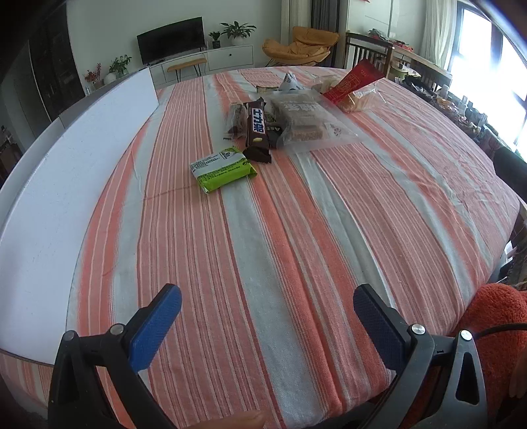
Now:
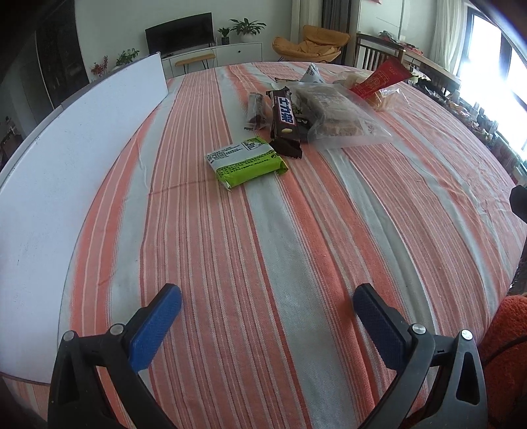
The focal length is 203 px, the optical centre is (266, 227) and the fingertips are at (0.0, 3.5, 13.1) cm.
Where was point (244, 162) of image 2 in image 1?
[220, 169]
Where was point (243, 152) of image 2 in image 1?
[220, 161]
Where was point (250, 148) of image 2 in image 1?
[226, 157]
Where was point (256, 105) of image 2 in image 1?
[235, 116]
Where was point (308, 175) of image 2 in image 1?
[276, 177]
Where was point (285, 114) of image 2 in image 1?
[257, 124]
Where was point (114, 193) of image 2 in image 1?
[113, 200]
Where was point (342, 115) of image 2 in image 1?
[309, 121]
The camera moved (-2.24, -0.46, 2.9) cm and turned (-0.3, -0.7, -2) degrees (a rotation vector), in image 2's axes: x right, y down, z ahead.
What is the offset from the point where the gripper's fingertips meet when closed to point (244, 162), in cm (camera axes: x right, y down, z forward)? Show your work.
In image 1: (220, 169)
Lens distortion: too large to triangulate
Depth: about 16.0 cm
Right of the camera: about -1.8 cm
Down from the camera: about -5.3 cm
From the fingertips = (right, down, depth) - fingertips = (-1.8, -5.3, 16.0) - (0.0, 3.5, 13.1) = (-1.8, -8.8, 2.9) cm
If I closed now, would that point be between the fingertips? no
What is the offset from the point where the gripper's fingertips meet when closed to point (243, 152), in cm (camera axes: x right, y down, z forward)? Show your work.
In image 1: (220, 161)
Lens distortion: too large to triangulate
Depth: about 16.9 cm
Right of the camera: about -2.0 cm
Down from the camera: about -6.5 cm
From the fingertips = (right, down, depth) - fingertips = (-2.0, -6.5, 16.9) - (0.0, 3.5, 13.1) = (-2.0, -10.0, 3.8) cm
If I closed now, would that point be between the fingertips? no
